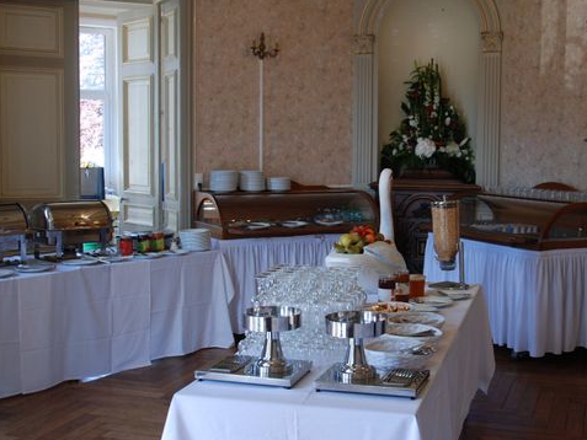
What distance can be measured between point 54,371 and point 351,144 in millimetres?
3729

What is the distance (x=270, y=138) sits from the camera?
7075 millimetres

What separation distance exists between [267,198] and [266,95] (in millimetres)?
1071

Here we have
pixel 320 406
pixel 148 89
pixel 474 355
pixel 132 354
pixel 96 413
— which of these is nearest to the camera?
pixel 320 406

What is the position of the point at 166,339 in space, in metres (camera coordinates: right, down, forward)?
(-0.88, 0.83, 5.36)

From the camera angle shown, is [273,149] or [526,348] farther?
[273,149]

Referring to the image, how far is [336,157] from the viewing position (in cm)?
734

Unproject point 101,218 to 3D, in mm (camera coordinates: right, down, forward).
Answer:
(-1274, -14, 5136)

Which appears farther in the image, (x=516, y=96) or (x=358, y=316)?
(x=516, y=96)

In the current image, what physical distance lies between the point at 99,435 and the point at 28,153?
134 inches

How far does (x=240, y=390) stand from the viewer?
240 centimetres

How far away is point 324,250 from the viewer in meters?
6.38

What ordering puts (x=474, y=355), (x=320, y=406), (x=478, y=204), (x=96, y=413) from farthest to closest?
1. (x=478, y=204)
2. (x=96, y=413)
3. (x=474, y=355)
4. (x=320, y=406)

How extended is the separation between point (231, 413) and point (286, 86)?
510cm

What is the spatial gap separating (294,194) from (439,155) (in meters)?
1.56

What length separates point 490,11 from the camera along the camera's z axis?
6.82 meters

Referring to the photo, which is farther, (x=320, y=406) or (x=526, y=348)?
(x=526, y=348)

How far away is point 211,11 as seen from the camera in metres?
6.73

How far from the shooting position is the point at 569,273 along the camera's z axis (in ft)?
17.7

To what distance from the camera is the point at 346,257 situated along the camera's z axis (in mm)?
3760

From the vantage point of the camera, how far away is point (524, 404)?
4501 mm

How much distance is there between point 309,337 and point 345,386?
44 centimetres

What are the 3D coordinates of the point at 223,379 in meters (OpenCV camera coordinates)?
(-0.22, 0.51, 2.46)
